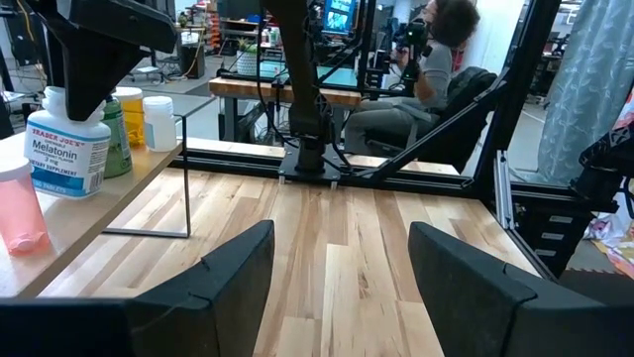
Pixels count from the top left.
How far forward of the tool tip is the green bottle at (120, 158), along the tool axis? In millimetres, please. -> Something like 206mm.
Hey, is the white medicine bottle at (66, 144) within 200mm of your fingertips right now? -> No.
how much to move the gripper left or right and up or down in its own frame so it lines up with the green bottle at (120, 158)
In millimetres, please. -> Move the gripper 207mm left and 31mm down.
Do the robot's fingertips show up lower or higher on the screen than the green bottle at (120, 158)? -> In the photo, the robot's fingertips appear lower than the green bottle at (120, 158).
